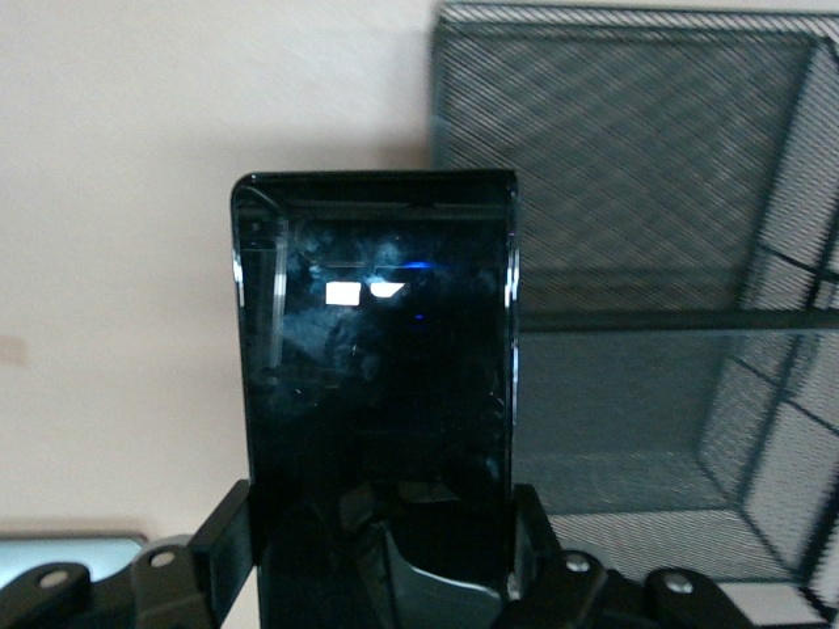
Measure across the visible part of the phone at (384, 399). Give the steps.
Real size: about 7.1 cm
Endpoints: (246, 401), (513, 398)
Size in the image = sqrt((513 - 246)^2 + (401 - 398)^2) = 267 px
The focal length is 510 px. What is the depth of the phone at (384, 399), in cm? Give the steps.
Distance from the camera = focal length * real size / size in the image = 510 * 7.1 / 267 = 13.6 cm
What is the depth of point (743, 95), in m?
0.326
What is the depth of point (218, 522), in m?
0.127
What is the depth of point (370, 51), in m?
0.305
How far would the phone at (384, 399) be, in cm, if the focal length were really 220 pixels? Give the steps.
Distance from the camera = focal length * real size / size in the image = 220 * 7.1 / 267 = 5.9 cm
